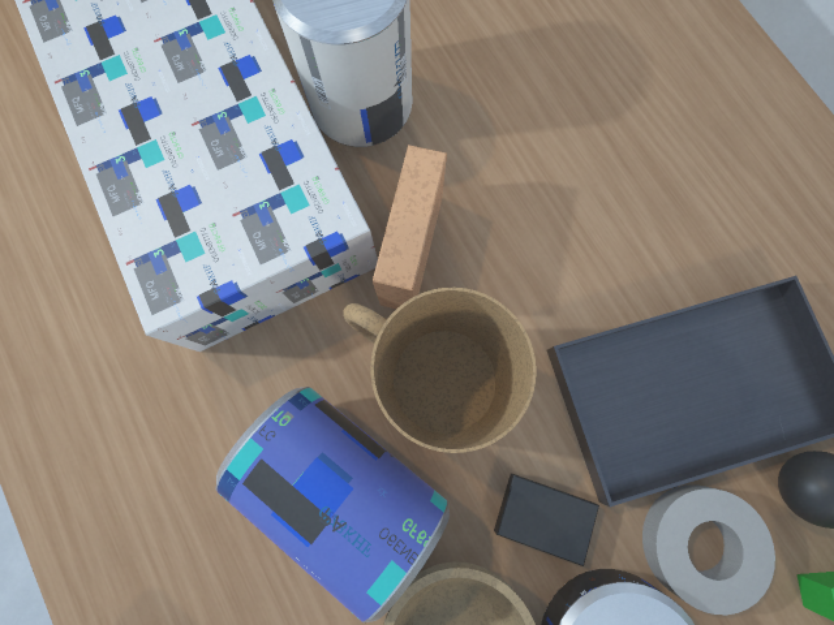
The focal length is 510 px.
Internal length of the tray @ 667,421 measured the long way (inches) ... 6.3
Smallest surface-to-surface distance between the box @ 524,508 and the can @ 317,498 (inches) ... 1.4
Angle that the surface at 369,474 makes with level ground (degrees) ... 43
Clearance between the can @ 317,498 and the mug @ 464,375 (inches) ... 0.7
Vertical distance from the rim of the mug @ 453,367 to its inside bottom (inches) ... 3.4
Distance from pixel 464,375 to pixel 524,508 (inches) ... 3.4
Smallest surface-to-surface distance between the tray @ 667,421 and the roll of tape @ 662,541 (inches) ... 0.2
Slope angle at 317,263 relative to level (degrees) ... 90
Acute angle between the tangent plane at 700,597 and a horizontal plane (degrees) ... 0
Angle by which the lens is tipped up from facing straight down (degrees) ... 12
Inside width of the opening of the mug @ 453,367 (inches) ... 3.0
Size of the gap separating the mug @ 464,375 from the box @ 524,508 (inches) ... 1.4
